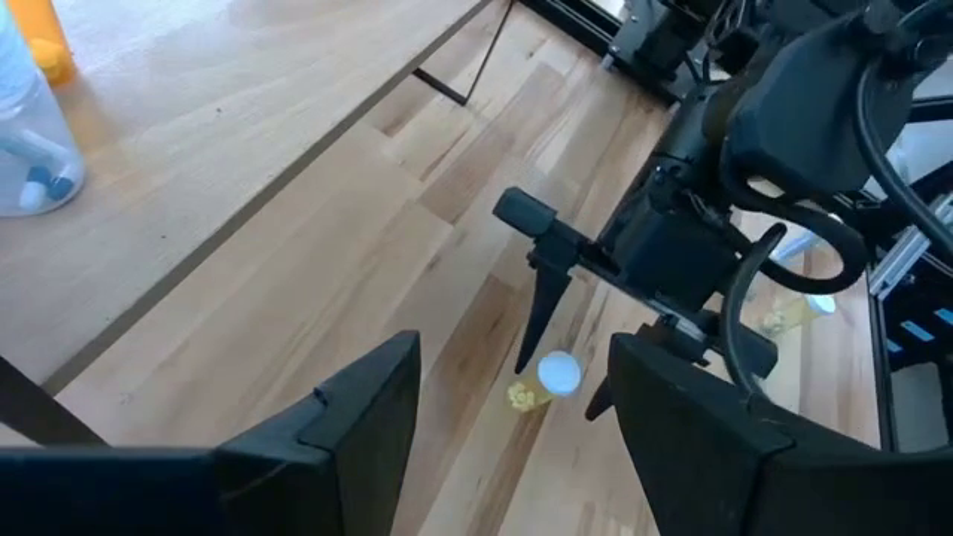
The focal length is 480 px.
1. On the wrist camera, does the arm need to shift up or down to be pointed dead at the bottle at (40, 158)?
Up from the camera's view.
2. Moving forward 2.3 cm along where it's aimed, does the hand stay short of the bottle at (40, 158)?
yep
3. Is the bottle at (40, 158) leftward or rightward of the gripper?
Left, I think.
